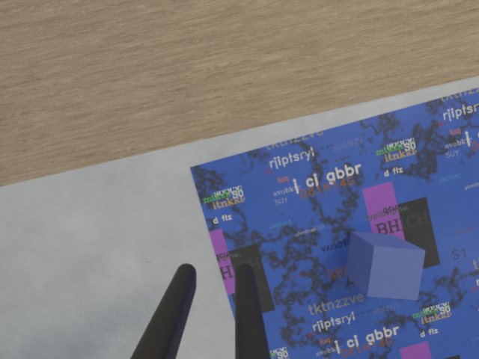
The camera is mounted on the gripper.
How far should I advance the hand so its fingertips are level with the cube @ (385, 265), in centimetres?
7 centimetres.

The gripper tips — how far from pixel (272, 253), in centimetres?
13 centimetres.

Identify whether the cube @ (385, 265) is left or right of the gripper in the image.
Right.

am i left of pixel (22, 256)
No.

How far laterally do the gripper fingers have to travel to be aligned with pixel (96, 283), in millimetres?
137 millimetres to the left.

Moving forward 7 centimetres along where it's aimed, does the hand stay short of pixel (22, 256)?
Yes.

